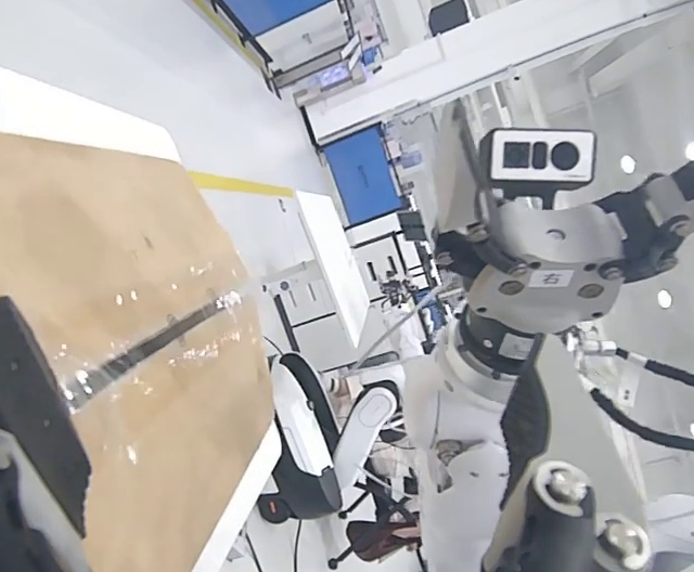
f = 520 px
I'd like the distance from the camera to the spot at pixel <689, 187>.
Estimated at 9.6 in.
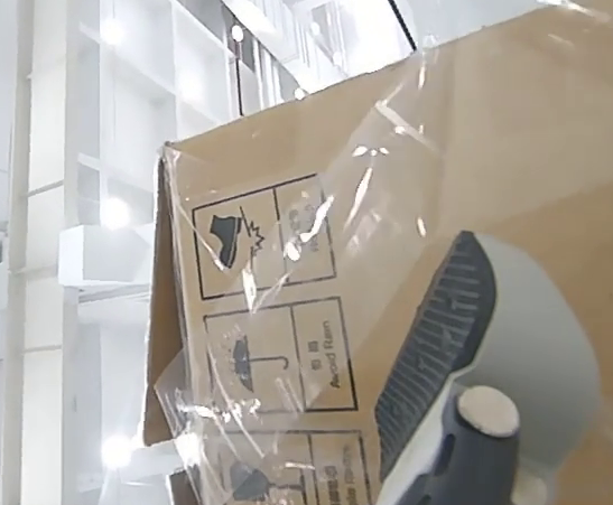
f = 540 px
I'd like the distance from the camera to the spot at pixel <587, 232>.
Estimated at 5.4 in.
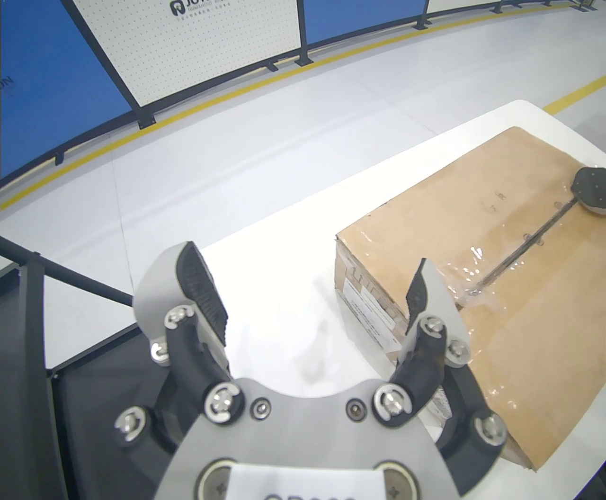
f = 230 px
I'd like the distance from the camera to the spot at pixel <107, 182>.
Estimated at 59.7 in.
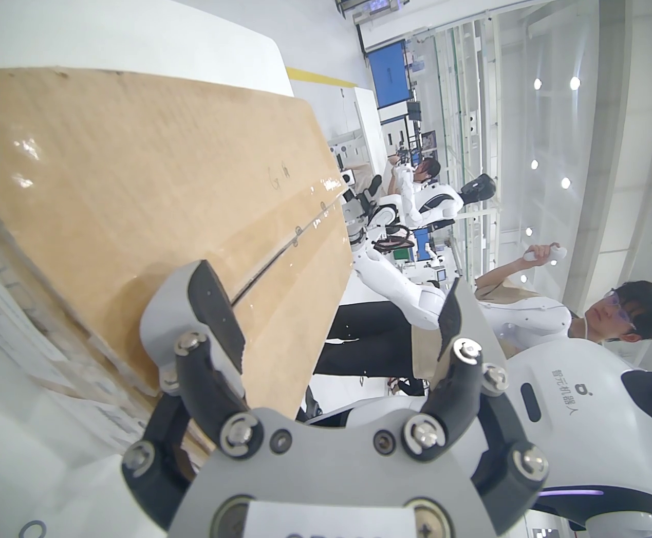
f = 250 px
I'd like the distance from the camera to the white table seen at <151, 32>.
Estimated at 11.1 in.
